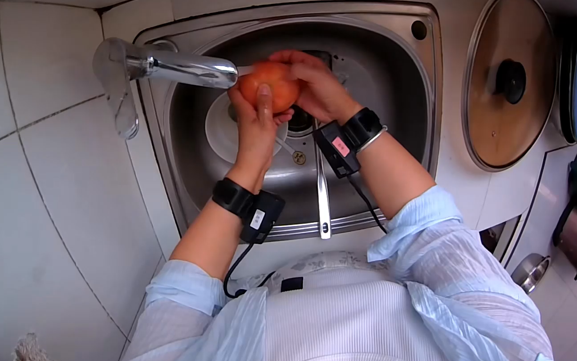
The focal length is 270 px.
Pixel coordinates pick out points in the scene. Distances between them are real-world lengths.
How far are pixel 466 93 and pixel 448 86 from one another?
7.6 cm

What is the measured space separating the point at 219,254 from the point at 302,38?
0.425m

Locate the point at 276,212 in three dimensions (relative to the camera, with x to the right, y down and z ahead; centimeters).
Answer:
(-1.5, 4.0, 33.8)

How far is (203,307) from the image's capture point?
290 mm

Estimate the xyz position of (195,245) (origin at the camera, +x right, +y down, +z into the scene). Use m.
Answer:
(-0.119, 0.087, 0.336)

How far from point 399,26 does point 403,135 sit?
0.796 feet

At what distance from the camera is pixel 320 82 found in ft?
1.072

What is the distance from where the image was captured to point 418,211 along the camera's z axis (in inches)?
11.90

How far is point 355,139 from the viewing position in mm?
342

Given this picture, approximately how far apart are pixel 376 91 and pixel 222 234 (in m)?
0.398

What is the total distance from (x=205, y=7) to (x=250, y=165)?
0.758ft

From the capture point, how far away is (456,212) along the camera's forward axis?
0.288m

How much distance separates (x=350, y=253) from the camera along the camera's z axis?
1.478ft

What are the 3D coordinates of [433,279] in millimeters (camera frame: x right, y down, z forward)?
(158, 107, 250)

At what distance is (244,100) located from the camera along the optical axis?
1.198 ft

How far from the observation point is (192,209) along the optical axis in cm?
45.3

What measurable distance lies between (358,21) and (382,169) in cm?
21.8

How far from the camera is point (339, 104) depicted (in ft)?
1.106
